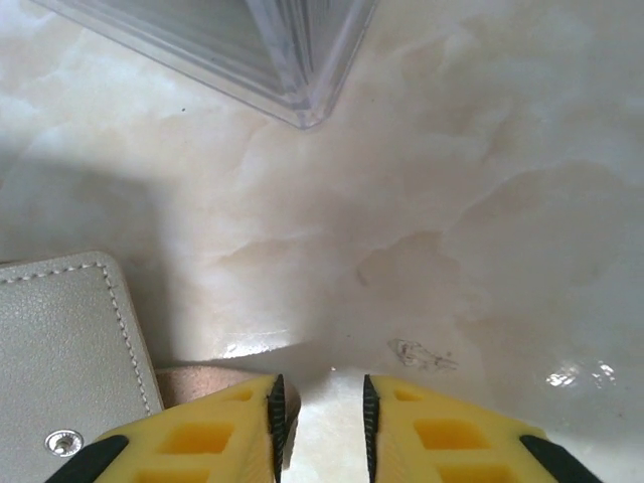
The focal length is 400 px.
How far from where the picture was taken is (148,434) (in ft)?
0.21

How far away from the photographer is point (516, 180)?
0.08 m

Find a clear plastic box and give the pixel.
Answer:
(252, 50)

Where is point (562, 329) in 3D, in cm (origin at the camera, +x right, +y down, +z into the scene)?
(5.3, 1.9, 8.7)

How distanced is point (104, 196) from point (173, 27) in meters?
0.05

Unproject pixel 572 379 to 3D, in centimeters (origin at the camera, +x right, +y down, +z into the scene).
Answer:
(5.6, 3.0, 8.8)

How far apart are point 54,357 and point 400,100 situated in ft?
0.34

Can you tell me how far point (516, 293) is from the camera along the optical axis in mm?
88

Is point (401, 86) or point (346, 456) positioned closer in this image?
point (401, 86)

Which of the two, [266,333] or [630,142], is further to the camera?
[266,333]

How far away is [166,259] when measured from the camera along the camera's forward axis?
0.11 m

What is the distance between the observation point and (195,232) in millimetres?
108

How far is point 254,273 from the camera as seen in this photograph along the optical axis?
0.346ft

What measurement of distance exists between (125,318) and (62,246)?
0.04 metres

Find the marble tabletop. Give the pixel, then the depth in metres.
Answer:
(453, 201), 0.088 metres

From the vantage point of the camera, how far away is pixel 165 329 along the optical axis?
118 mm

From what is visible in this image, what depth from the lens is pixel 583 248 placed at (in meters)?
0.08

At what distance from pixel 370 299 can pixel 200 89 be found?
0.07 metres
